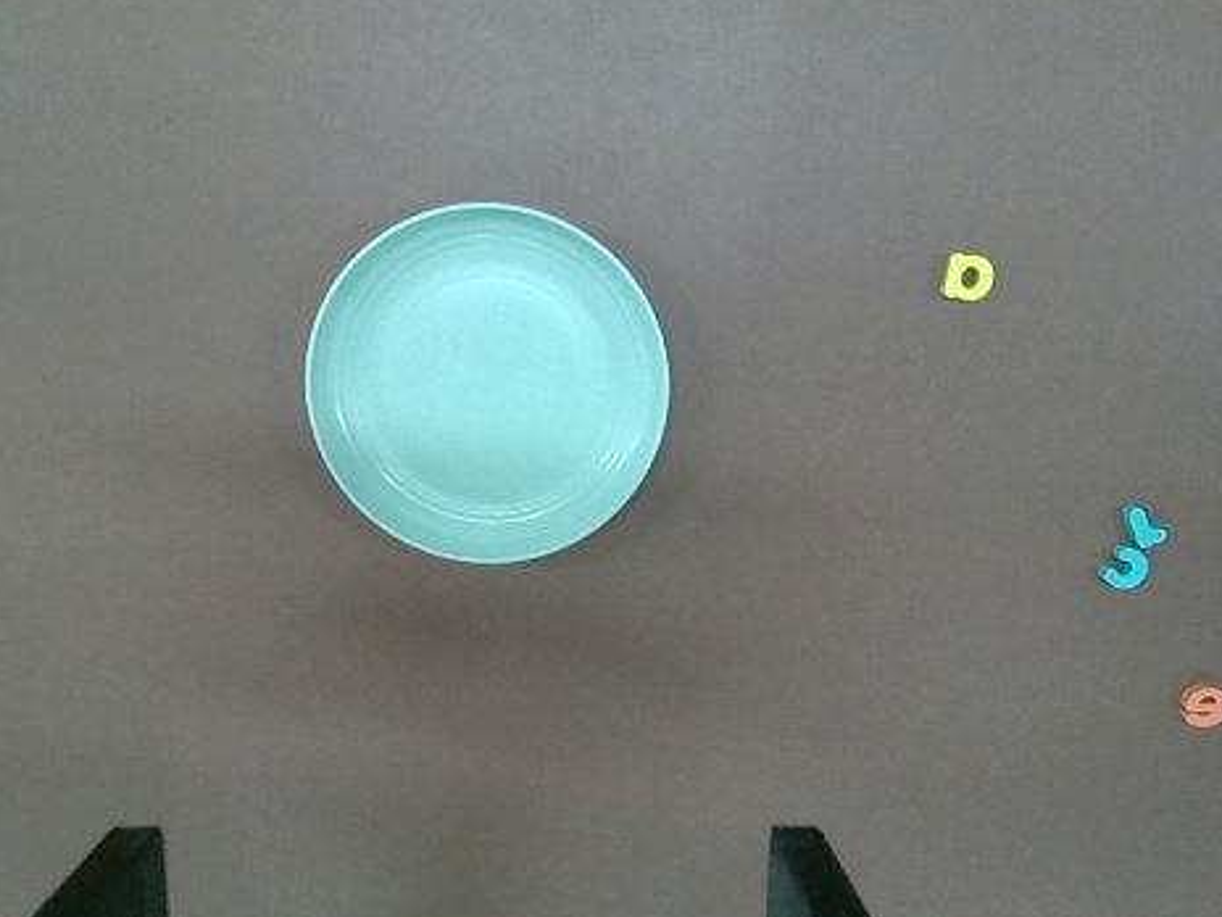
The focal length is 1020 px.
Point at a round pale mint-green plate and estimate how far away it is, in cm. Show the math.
Position in the image: (488, 357)
Edges: (358, 254), (615, 512)
Size in the image = sqrt((615 - 358)^2 + (512 - 254)^2) = 364 px
Actual size ≈ 19.7 cm
Distance from the camera = focal length * actual size / size in the image = 1020 * 19.7 / 364 = 55.2 cm
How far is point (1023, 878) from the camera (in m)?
0.638
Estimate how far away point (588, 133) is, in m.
0.547
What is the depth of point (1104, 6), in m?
0.524
